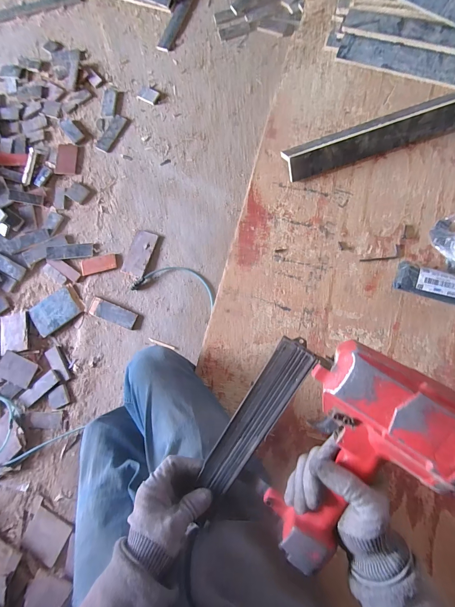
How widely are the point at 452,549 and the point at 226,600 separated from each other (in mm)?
400

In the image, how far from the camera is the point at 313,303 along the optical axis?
0.552 m

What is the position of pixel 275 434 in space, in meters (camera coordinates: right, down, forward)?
(0.087, 0.238, 0.519)

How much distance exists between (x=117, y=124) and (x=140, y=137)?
138 mm

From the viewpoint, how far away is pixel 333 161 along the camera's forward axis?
583mm

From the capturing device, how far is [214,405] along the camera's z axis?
0.486 m

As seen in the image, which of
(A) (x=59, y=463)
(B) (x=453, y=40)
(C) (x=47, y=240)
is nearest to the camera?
(B) (x=453, y=40)

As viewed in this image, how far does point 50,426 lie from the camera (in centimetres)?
119.1

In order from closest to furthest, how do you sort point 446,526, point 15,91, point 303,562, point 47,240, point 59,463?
1. point 303,562
2. point 446,526
3. point 59,463
4. point 47,240
5. point 15,91

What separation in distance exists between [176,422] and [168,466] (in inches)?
3.56

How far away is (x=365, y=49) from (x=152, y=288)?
1.029 m

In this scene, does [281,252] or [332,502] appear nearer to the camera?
[332,502]

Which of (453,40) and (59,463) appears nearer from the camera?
(453,40)

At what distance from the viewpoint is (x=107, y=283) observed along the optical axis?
4.228ft

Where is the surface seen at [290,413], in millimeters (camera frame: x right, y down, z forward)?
(116, 201, 520)

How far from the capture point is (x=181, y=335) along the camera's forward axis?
3.996 feet

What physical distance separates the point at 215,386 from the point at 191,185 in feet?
3.490

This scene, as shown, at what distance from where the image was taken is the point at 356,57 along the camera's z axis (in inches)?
24.25

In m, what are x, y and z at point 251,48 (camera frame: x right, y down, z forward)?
(0.118, -1.262, 1.412)

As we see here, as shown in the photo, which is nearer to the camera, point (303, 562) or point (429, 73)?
point (303, 562)

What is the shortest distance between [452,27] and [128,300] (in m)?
1.250

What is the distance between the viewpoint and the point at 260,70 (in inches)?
54.40

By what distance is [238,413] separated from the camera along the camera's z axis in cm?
34.9
